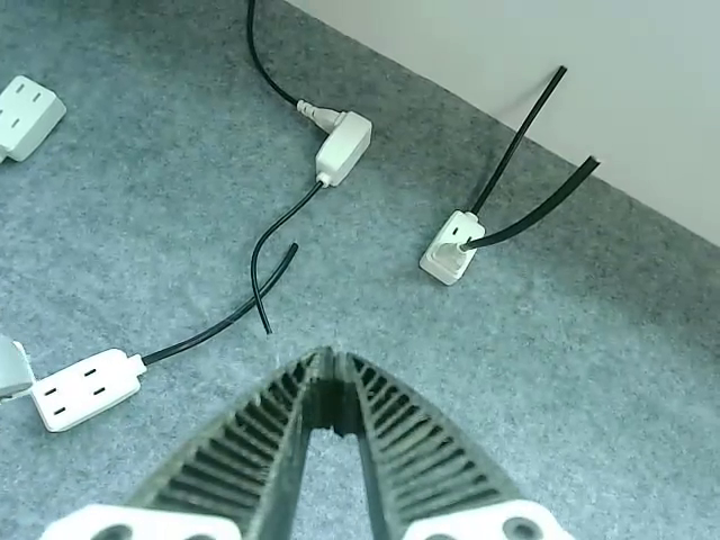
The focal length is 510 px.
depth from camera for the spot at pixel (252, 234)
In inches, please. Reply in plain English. The spot at pixel (252, 234) sits 13.8 in from the camera.
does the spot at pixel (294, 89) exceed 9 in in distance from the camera yes
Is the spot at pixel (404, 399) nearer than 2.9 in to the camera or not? no
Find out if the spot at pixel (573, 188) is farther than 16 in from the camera no
